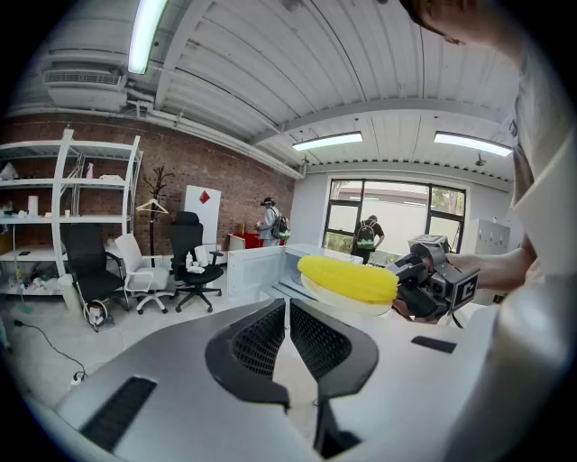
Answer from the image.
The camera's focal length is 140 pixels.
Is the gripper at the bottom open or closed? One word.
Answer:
Closed
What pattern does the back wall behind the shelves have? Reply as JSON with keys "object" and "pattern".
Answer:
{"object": "back wall", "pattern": "brick"}
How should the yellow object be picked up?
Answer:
Grip gently around its middle.
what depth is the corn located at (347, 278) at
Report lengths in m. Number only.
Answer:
0.19
